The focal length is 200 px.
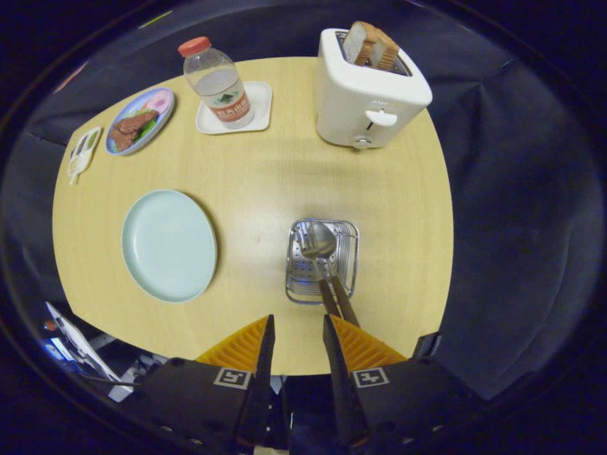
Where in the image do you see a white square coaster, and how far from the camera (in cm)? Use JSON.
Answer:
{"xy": [261, 107], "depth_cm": 29.9}

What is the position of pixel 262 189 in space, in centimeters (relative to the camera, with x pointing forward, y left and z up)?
(30.8, 6.3, 6.7)

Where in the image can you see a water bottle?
[219,85]

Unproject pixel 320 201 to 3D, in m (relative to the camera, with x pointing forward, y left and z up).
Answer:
(0.311, -0.026, 0.046)

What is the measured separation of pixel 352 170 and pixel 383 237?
5.26 inches

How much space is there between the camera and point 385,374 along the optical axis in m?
0.06

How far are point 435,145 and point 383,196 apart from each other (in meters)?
0.19

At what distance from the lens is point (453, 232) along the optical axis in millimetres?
316

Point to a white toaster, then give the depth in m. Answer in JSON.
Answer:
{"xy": [368, 95], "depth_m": 0.154}

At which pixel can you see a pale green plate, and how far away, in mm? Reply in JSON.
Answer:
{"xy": [169, 245], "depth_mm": 294}

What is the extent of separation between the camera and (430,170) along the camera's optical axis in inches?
12.39

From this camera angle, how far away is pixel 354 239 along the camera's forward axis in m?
0.31

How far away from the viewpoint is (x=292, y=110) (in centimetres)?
30.8

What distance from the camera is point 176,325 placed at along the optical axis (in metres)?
0.29

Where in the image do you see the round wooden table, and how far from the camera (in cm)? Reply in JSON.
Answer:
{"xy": [258, 171], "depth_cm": 30.8}

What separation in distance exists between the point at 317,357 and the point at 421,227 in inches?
12.94

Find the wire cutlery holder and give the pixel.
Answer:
[324,260]

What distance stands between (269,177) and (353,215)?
147 mm

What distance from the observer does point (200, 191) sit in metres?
0.30

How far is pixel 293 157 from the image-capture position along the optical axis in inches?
12.21
